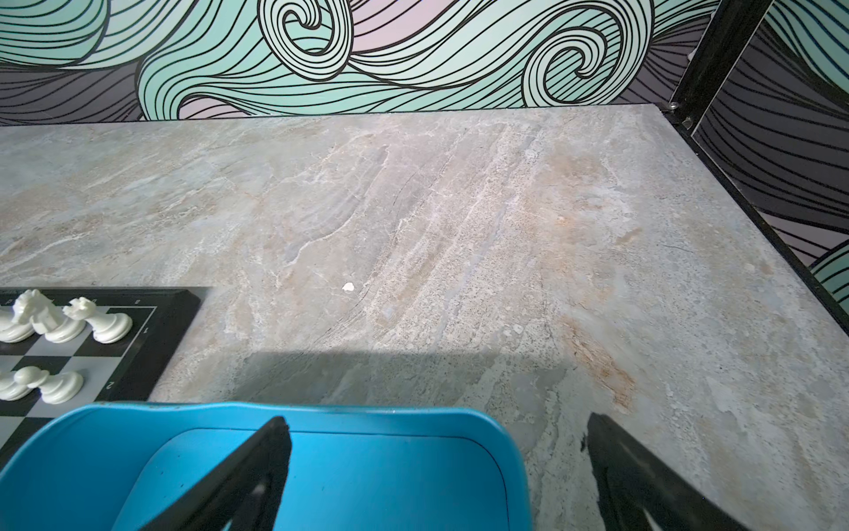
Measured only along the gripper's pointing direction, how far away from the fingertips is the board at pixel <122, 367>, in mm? 69 millimetres
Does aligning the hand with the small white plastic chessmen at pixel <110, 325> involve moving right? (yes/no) no
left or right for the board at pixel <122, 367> left
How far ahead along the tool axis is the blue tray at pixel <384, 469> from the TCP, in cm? 2.8 centimetres
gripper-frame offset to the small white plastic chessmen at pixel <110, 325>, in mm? left 195 millimetres; down 26 millimetres; forward 86 millimetres
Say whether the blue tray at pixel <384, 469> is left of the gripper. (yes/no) yes
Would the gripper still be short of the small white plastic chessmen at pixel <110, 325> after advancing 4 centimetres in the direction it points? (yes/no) yes
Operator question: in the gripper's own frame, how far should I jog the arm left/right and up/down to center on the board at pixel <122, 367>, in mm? left 180 millimetres; down 42 millimetres
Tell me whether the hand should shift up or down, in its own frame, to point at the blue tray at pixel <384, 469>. down
